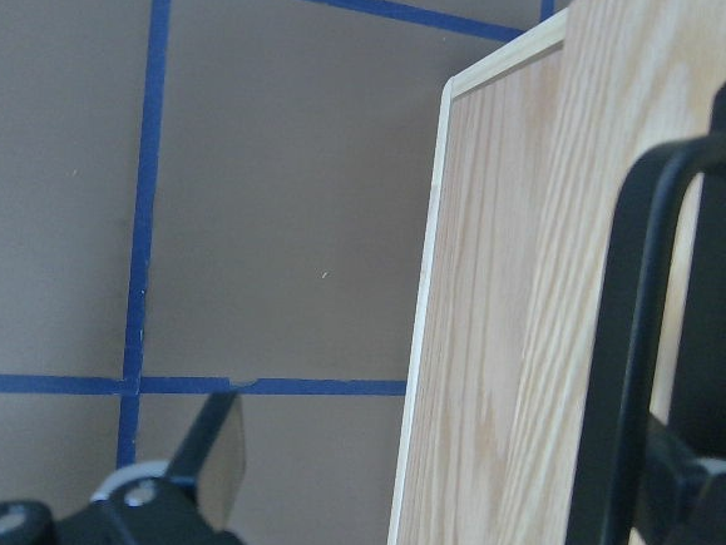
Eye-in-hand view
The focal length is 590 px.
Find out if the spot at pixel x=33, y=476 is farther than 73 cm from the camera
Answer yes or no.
No.
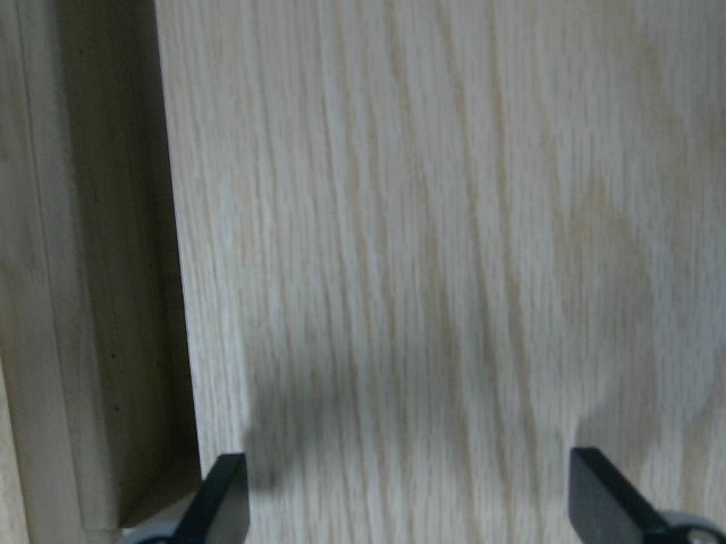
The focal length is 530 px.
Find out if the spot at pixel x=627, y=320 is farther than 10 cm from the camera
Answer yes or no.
Yes.
